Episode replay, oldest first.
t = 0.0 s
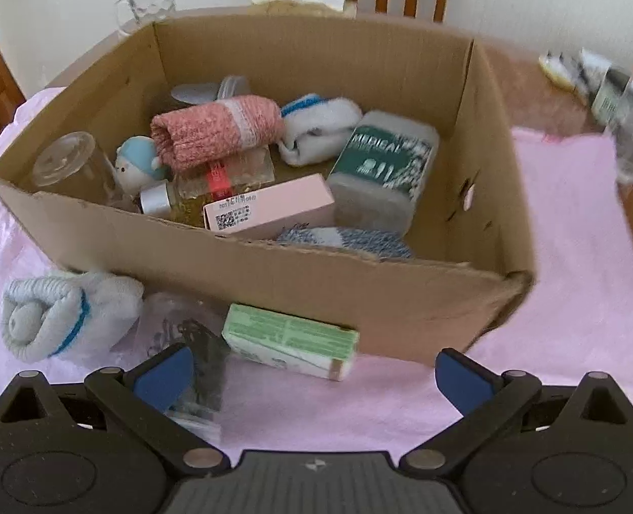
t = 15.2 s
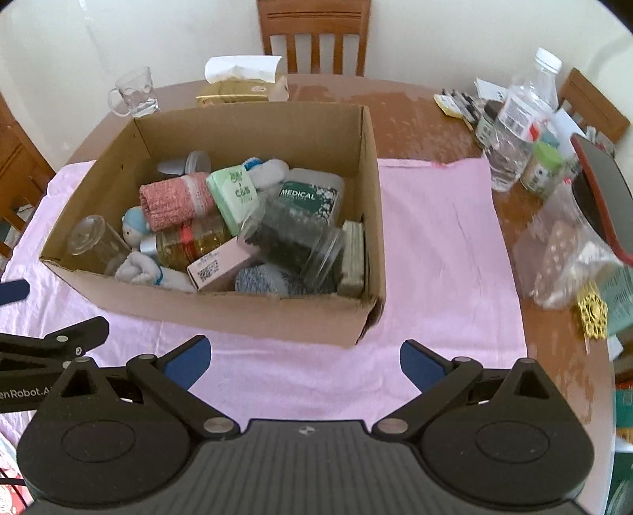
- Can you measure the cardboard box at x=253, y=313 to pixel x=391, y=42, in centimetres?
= 109.0
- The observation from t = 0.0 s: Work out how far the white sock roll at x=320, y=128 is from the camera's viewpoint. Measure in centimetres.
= 26.9
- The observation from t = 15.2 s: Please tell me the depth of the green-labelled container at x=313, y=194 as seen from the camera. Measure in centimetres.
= 28.3
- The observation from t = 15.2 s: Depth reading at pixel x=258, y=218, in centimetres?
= 22.7
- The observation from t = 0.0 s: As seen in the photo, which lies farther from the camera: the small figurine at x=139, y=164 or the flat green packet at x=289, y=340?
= small figurine
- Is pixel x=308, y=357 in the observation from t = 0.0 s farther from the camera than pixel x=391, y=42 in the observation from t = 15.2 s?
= No
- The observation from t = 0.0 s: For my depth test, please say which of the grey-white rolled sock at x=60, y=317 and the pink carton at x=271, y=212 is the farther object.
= pink carton
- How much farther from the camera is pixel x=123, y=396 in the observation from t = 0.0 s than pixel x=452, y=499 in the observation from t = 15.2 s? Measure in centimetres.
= 4.0
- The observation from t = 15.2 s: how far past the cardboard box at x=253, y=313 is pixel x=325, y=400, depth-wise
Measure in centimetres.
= 3.9
